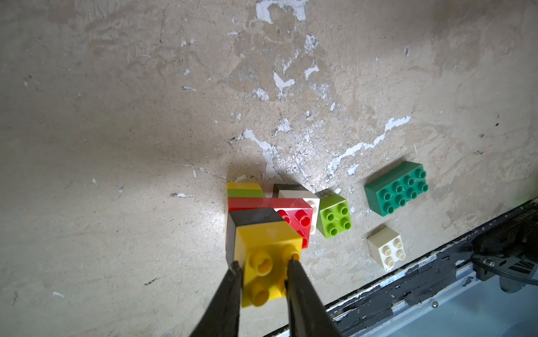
- To get the tool pointing straight at the yellow square lego brick at column 268, row 243, which way do I go and by how much? I need it in cm. Leave out the unit. Positive means right and down.
= 0.0, -1.7
- how far away is the yellow square lego brick at column 268, row 243 from the camera in this shot
I need it in cm. Leave out the unit.
= 8.9
